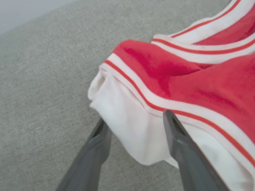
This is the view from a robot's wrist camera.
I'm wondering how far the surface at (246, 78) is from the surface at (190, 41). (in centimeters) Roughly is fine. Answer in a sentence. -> In the real scene, the surface at (190, 41) and the surface at (246, 78) are separated by 6 cm, point to point.
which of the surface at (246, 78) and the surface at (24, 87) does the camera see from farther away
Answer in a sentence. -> When the surface at (246, 78) and the surface at (24, 87) are compared by camera distance, the farther is the surface at (24, 87).
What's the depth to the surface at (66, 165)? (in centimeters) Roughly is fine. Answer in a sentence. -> The surface at (66, 165) lies at roughly 14 cm from the camera.
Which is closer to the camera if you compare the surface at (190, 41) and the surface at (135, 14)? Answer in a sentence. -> Measured from the camera, the closer of the surface at (190, 41) and the surface at (135, 14) is the surface at (190, 41).
